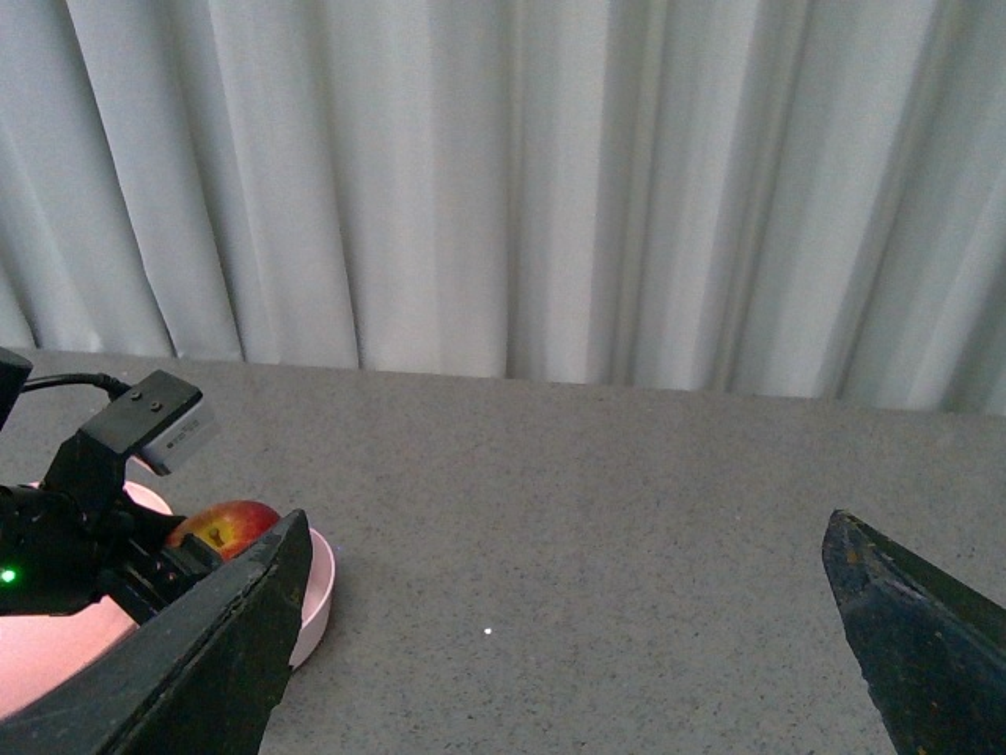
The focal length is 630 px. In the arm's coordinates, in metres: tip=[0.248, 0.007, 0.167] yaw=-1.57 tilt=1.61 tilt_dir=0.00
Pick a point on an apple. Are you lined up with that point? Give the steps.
Apple: at (228, 526)
Going straight down, the gripper lands: below the image
Offset right in the image ≈ -0.166 m
Offset up in the image ≈ 0.195 m
Image right, in the arm's axes = (cos(yaw), sin(yaw)) = (cos(-1.57), sin(-1.57)) = (0.001, -1.000)
Image up, in the arm's axes = (-sin(yaw), cos(yaw)) = (1.000, 0.001)
Move = offset right × image right + offset up × image up = -0.166 × (0.001, -1.000) + 0.195 × (1.000, 0.001) = (0.195, 0.166) m
Target = tip + move = (0.248, 0.007) + (0.195, 0.166) = (0.443, 0.173) m
Length of the move = √(0.195² + 0.166²) = 0.256 m
Lined up (within 0.02 m)? 0.256 ≥ 0.02, so no
